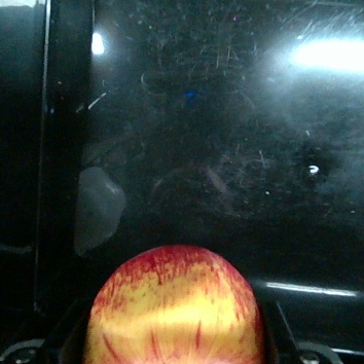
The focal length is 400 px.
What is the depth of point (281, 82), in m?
0.206
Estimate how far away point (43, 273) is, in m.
0.231
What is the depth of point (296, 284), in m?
0.232
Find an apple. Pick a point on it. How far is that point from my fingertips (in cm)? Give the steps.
Where the fingertips would meet: at (176, 330), depth ≈ 16.4 cm
Apple: at (174, 335), depth ≈ 11.9 cm
Forward = object depth - fingertip depth = 11.9 - 16.4 = -4.5 cm
Right of the fingertips ≈ 0.2 cm
Down from the fingertips ≈ -1.6 cm
Distance = sqrt(forward^2 + right^2 + down^2) = sqrt((-4.5)^2 + 0.2^2 + (-1.6)^2) = 4.8 cm
